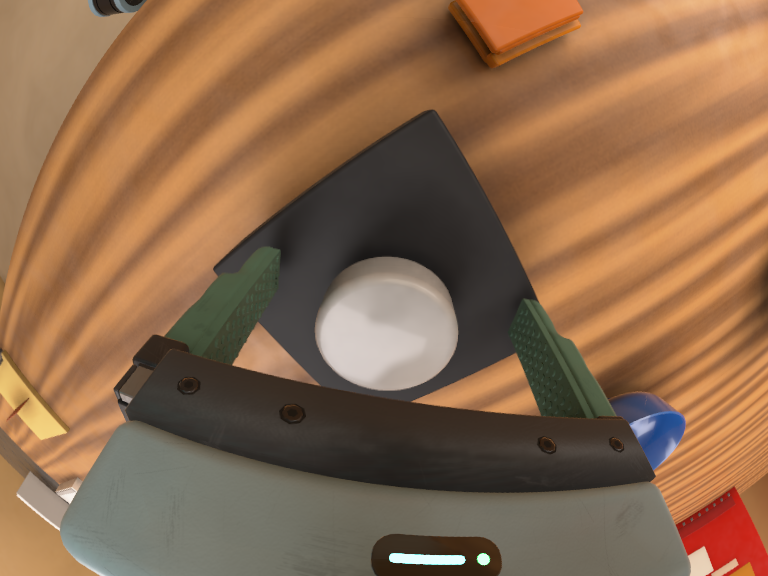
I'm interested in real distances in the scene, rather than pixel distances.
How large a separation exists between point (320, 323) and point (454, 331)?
5.4cm

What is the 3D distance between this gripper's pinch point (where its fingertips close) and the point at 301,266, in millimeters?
48

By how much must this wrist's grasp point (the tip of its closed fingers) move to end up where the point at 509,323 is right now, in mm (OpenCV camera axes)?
(56, 16, 16)

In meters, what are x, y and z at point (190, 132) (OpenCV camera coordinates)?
(-0.124, -0.099, 0.181)

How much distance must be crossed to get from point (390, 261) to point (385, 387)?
0.057m

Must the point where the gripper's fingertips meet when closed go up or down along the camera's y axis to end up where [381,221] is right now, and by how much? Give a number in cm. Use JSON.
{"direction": "up", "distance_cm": 3.1}

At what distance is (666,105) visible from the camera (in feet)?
0.506

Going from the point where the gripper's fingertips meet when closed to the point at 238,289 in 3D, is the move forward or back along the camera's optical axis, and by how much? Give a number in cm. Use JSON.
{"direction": "back", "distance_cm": 4.2}

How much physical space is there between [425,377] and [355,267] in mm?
57

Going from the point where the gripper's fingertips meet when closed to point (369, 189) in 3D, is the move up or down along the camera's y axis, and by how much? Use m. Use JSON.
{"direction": "up", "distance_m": 0.043}

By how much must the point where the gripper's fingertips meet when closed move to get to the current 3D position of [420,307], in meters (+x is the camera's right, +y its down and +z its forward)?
(0.006, 0.005, -0.022)

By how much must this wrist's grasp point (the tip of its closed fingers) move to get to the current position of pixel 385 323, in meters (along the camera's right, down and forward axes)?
(-0.007, 0.012, -0.018)

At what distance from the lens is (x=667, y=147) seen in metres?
0.168

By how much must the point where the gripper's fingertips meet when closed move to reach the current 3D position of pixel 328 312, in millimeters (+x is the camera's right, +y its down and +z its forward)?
(-29, 7, -19)

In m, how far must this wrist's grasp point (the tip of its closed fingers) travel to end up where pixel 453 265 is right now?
0.027

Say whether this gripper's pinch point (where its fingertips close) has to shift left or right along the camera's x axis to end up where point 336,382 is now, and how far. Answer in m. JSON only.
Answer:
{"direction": "left", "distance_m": 0.035}

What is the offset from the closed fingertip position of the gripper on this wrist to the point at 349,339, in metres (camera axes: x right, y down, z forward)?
(-0.022, 0.019, -0.013)

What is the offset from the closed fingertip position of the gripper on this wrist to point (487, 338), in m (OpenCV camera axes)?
(0.046, 0.024, 0.021)

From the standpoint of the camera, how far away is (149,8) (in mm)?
136

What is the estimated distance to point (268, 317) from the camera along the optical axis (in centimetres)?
17.2
